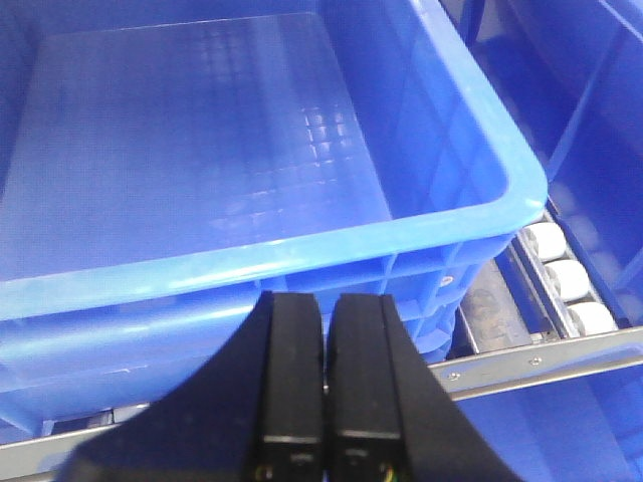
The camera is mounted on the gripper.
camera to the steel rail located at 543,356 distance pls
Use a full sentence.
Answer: From the lens, the steel rail located at 543,356 is about 12.3 inches away.
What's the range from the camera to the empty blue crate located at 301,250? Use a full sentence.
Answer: Looking through the camera, the empty blue crate located at 301,250 is about 7.1 inches away.
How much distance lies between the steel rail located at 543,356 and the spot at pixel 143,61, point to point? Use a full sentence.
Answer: In the real scene, the steel rail located at 543,356 and the spot at pixel 143,61 are separated by 17.5 inches, point to point.
